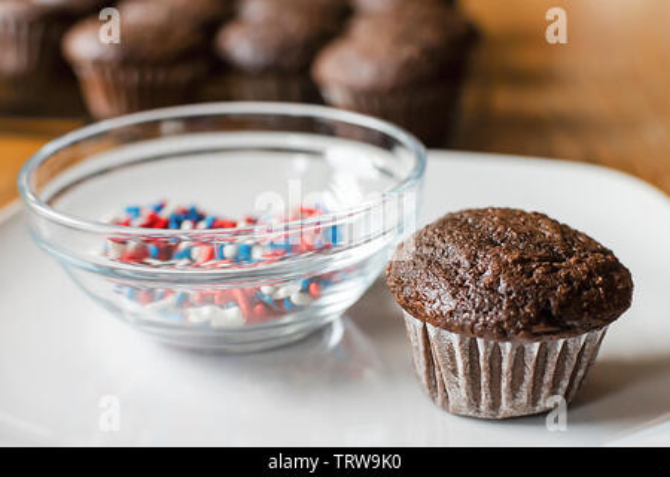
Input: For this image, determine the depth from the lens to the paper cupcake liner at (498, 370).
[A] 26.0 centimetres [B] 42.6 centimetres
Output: [A] 26.0 centimetres
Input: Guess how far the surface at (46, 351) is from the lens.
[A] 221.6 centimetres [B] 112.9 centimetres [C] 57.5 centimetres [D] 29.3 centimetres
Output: [D] 29.3 centimetres
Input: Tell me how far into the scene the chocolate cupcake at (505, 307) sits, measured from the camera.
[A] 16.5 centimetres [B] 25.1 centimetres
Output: [B] 25.1 centimetres
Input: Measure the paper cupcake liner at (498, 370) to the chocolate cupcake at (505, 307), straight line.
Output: 1.5 centimetres.
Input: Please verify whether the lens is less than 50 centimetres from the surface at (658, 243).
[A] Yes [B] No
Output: [A] Yes
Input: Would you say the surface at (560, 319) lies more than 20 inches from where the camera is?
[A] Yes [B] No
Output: [B] No
